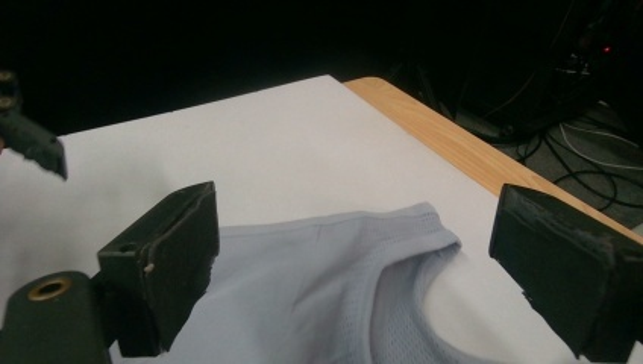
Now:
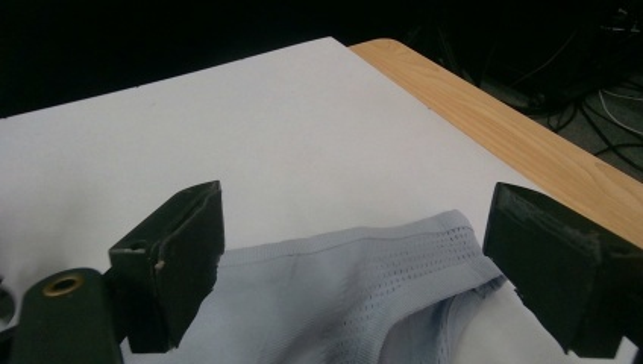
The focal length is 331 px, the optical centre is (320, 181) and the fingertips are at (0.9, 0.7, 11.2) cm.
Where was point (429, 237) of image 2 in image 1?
[407, 219]
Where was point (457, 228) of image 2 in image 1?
[427, 213]
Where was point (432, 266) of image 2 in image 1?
[409, 235]
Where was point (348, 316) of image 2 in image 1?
[354, 264]
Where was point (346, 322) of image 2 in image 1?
[353, 268]
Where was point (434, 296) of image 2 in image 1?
[411, 252]
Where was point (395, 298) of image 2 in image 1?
[385, 253]
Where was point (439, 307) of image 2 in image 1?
[416, 265]
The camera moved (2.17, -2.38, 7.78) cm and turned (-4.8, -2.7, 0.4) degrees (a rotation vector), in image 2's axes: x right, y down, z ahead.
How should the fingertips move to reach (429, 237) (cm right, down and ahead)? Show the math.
Same point in image 1: (407, 219)
Lens distortion: small
Without the rotation = (407, 219) rotated by (4.8, 2.7, -0.4) degrees = (423, 191)
Parallax in y = 191 − 237 = -46 px
Pixels from centre = 191 − 181 = 10 px
Depth = (focal length × move down − pixels from centre × move ahead) ÷ parallax = (331 × (-2.38) − 10 × 7.78) ÷ (-46) = (-787.78 − 77.8) ÷ (-46) = -865.58 ÷ (-46) = 18.8 cm
Right of the camera = (x − centre x) × depth ÷ focal length = (429 − 320) × 18.8 ÷ 331 = 6.2 cm
Down from the camera = (y − centre y) × depth ÷ focal length = (237 − 181) × 18.8 ÷ 331 = 3.2 cm
From the fingertips = (right, down, depth) − fingertips = (6.2, 3.2, 18.8) − (0.9, 0.7, 11.2) = (5.3, 2.5, 7.6) cm
Between the fingers? no
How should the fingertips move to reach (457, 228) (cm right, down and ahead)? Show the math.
Same point in image 1: (427, 213)
Lens distortion: small
Without the rotation = (427, 213) rotated by (4.8, 2.7, -0.4) degrees = (444, 185)
Parallax in y = 185 − 228 = -43 px
Pixels from centre = 185 − 181 = 4 px
Depth = (focal length × move down − pixels from centre × move ahead) ÷ parallax = (331 × (-2.38) − 4 × 7.78) ÷ (-43) = (-787.78 − 31.12) ÷ (-43) = -818.9 ÷ (-43) = 19.0 cm
Right of the camera = (x − centre x) × depth ÷ focal length = (457 − 320) × 19.0 ÷ 331 = 7.9 cm
Down from the camera = (y − centre y) × depth ÷ focal length = (228 − 181) × 19.0 ÷ 331 = 2.7 cm
From the fingertips = (right, down, depth) − fingertips = (7.9, 2.7, 19.0) − (0.9, 0.7, 11.2) = (7.0, 2.0, 7.8) cm
Between the fingers? no
